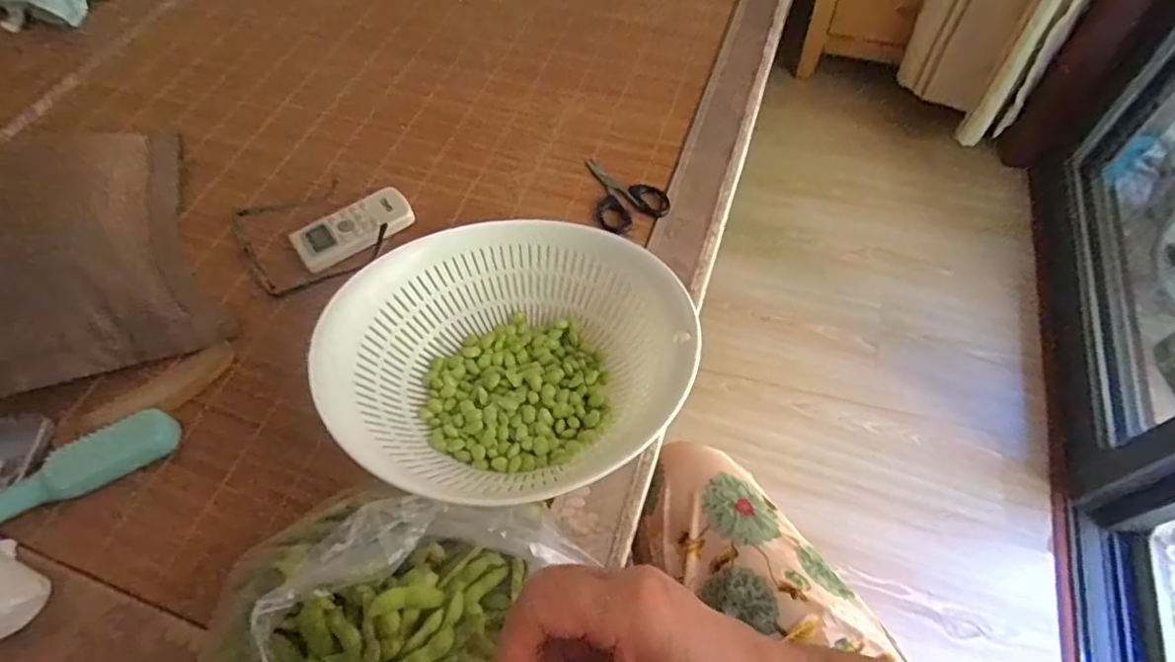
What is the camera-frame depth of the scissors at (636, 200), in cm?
66.7
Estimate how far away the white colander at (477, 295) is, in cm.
49.7
